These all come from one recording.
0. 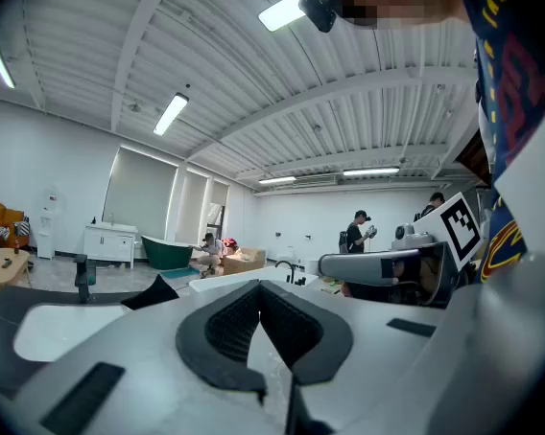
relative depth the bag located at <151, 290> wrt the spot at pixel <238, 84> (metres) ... -0.97
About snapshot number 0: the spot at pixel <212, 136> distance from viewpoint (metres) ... 2.64
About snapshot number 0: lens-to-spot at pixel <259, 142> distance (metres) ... 2.88
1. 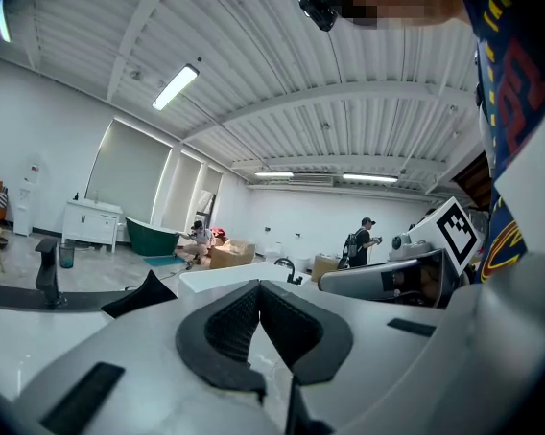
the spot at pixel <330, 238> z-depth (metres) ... 4.42
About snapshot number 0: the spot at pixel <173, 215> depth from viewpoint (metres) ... 3.38
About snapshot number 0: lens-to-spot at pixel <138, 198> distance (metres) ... 2.62
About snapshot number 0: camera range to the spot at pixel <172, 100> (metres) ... 1.27
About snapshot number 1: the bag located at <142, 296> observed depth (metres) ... 0.33
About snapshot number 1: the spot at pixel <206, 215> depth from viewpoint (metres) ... 4.60
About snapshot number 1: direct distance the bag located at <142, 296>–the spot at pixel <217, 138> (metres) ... 3.69
